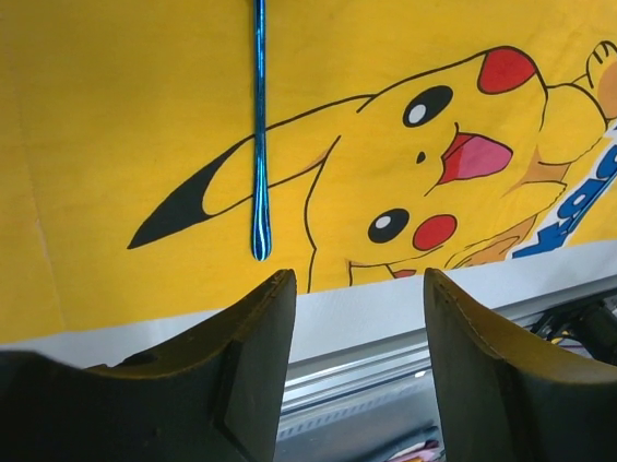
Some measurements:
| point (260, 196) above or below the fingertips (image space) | above |
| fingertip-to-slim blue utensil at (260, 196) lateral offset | left 48 millimeters |
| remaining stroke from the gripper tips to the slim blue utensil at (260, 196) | 65 millimeters |
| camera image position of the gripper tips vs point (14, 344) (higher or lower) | higher |
